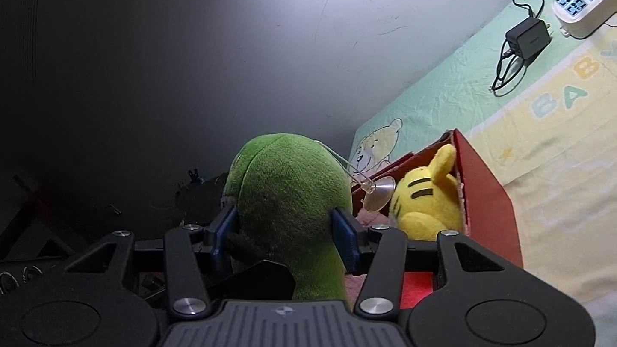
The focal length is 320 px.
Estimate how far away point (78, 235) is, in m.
2.108
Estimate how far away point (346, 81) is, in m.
0.752
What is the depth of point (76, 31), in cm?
89.9
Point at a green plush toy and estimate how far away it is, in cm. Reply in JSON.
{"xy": [285, 185], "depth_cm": 13.5}
